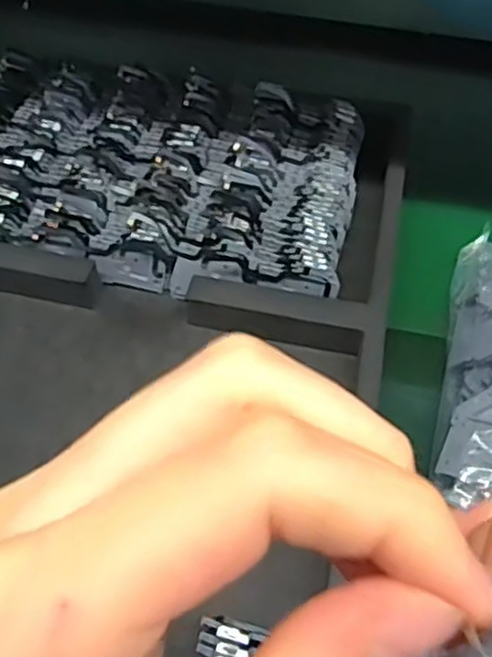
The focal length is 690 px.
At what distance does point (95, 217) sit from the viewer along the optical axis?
0.443m

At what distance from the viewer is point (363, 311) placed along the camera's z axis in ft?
1.323

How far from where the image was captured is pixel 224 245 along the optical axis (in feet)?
1.369

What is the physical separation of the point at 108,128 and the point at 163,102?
0.191ft

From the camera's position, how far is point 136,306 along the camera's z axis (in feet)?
1.440

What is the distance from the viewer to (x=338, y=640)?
9.0cm

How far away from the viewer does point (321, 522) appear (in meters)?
0.083

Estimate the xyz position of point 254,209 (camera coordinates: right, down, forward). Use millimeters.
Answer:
(5, -76, 450)

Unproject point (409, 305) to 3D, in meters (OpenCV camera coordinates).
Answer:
(0.106, -0.015, 0.448)

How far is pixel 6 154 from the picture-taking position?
1.533 feet

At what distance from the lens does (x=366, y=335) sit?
388 millimetres

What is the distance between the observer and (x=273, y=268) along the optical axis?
0.419 meters

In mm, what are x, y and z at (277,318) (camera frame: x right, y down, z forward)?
(19, -5, 411)

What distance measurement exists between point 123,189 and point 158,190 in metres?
0.024
